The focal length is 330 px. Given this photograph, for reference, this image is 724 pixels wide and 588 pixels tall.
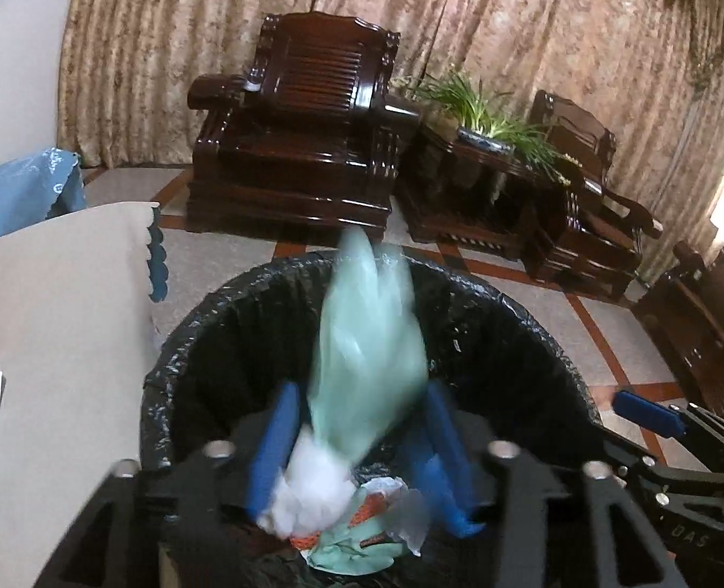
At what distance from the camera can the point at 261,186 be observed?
1130 mm

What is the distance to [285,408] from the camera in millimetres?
101

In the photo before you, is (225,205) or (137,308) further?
(225,205)

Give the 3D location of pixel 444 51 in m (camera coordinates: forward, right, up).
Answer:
(1.406, 0.448, 1.332)

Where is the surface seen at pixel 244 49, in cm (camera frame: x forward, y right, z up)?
(138.9, -65.3, 138.2)

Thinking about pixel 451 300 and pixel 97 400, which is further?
pixel 451 300

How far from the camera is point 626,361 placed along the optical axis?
1.234 metres

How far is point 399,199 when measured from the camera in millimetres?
1809

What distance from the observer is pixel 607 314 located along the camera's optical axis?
60.39 inches

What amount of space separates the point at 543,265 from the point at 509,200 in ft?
1.647

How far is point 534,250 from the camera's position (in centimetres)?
155.7

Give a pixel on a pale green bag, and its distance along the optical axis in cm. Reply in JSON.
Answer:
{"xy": [364, 342], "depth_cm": 10.1}

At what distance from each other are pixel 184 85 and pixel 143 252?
185.5 centimetres

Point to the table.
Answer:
(64, 276)

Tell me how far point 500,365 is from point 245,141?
3.953ft

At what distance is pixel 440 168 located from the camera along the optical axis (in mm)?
1340

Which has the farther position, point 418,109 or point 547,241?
point 547,241

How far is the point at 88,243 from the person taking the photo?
11.20 inches

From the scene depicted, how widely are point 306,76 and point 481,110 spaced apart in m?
0.873
